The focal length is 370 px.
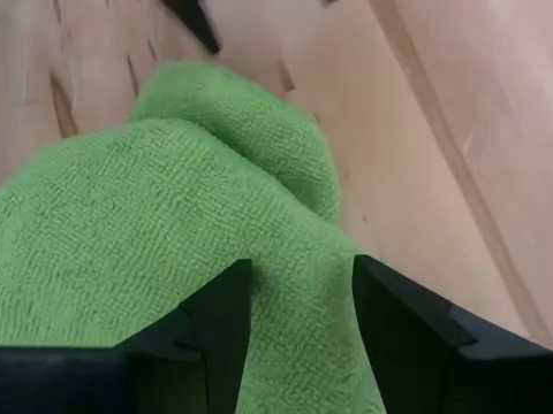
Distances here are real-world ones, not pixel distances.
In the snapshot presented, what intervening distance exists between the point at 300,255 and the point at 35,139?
150 millimetres

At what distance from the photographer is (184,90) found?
0.454 ft

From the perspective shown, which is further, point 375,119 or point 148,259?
point 375,119

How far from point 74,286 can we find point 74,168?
0.138ft

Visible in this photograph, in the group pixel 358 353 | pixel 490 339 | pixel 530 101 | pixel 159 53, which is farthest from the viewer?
pixel 159 53

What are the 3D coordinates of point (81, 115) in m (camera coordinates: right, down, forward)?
(-0.096, -0.045, 0.182)

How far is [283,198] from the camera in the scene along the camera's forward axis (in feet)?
0.414

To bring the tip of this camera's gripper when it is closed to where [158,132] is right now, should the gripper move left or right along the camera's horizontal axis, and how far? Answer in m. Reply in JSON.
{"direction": "left", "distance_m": 0.051}

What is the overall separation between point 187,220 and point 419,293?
7.7 cm

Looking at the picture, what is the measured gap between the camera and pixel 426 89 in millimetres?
153

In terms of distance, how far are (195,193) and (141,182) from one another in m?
0.020

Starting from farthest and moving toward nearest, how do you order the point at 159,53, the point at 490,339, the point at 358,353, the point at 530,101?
1. the point at 159,53
2. the point at 530,101
3. the point at 358,353
4. the point at 490,339

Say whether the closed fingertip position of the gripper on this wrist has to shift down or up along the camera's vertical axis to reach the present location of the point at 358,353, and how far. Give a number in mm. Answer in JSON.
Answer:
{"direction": "down", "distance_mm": 25}

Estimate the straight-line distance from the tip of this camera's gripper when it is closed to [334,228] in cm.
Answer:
2.5

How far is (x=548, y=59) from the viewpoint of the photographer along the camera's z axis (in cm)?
14.7

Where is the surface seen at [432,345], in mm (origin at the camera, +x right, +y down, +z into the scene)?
(28, 25, 66)

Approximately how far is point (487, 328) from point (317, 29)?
15.2 cm

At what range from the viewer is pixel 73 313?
0.123 metres

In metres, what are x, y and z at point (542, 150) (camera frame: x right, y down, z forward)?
(0.097, -0.021, 0.136)

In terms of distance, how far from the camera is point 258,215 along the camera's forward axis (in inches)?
4.81

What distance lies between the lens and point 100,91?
0.184m

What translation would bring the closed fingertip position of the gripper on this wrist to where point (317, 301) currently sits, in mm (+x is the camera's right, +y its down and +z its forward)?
(4, 9, 7)

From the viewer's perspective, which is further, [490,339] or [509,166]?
[509,166]

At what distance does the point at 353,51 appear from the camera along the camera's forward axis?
0.545 feet

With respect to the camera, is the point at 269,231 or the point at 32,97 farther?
the point at 32,97

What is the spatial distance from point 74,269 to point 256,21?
139 millimetres

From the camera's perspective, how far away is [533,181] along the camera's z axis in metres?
0.134
